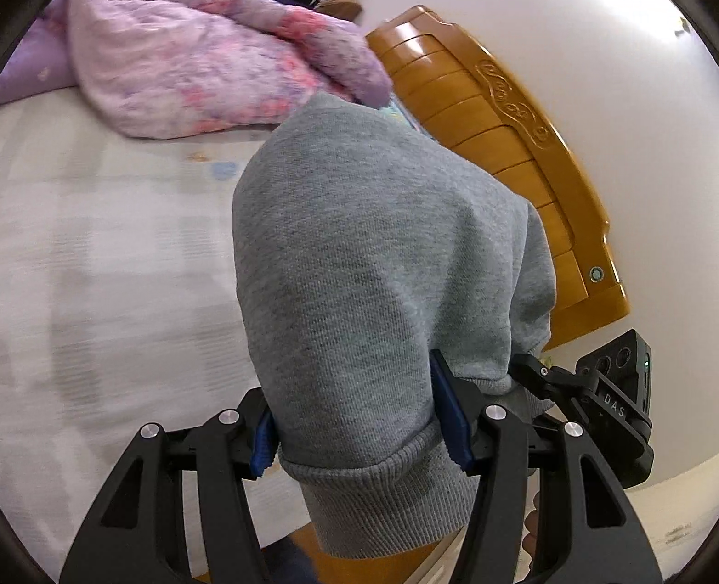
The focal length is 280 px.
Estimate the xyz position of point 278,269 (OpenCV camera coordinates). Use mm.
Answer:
(-24, -7, 82)

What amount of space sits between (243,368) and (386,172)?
39.0 cm

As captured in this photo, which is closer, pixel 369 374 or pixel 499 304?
pixel 369 374

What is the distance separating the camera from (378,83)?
2.055 ft

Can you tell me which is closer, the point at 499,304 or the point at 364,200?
the point at 364,200

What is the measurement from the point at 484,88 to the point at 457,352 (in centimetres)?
122.3

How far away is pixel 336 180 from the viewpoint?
0.275 ft

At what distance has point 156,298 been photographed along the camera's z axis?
0.33 metres

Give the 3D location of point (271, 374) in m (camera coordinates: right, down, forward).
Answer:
(-0.030, 0.028, 0.089)

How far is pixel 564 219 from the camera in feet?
2.48

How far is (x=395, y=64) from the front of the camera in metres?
1.04

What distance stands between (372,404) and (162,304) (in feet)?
1.26

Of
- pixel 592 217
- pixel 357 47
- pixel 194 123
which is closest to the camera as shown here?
pixel 194 123

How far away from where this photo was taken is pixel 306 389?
0.08 metres

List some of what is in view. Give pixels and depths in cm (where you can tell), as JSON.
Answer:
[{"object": "pink-purple quilt", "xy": [199, 71], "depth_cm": 36.7}, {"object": "bed", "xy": [108, 268]}, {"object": "wooden headboard", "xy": [513, 145], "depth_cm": 82.1}, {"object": "large grey sweatshirt", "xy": [380, 250], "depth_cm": 8.4}]

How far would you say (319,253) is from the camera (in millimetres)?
81

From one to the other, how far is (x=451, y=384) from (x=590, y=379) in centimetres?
11.7

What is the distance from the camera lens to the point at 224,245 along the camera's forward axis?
441 mm
